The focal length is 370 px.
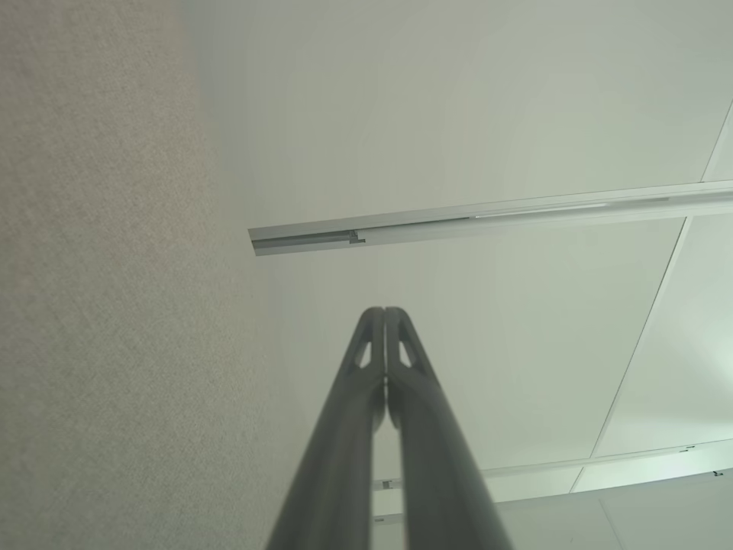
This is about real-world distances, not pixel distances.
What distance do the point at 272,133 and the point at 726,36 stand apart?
811 mm

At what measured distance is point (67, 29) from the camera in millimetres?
196

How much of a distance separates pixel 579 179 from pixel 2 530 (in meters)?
0.864

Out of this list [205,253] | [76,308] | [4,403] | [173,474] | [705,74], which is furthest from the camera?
[705,74]

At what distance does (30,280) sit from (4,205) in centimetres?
3.2

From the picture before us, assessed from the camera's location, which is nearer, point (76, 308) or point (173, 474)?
point (76, 308)

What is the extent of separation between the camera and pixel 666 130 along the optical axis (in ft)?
2.180

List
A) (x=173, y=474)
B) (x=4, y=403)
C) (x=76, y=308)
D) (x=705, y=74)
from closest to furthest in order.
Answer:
(x=4, y=403) < (x=76, y=308) < (x=173, y=474) < (x=705, y=74)

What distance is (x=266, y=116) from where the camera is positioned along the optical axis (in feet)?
2.245

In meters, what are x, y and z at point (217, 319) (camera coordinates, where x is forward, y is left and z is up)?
(0.332, 0.129, -0.039)

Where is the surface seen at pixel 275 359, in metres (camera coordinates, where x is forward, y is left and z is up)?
(0.478, 0.115, -0.108)

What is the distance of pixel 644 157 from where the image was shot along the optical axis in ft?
2.273

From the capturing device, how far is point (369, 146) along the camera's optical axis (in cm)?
68.8

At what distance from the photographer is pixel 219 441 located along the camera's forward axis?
0.311m

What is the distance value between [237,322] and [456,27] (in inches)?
22.09

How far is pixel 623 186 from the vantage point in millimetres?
718

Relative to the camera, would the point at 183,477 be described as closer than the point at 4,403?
No

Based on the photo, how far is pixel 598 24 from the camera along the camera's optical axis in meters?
0.592

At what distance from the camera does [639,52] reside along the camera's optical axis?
61.3 centimetres

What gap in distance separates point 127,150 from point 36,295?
0.356 feet

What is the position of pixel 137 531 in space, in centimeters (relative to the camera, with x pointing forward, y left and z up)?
(21.1, 13.3, -14.9)

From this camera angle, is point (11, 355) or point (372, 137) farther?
point (372, 137)

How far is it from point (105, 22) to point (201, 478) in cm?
30.9
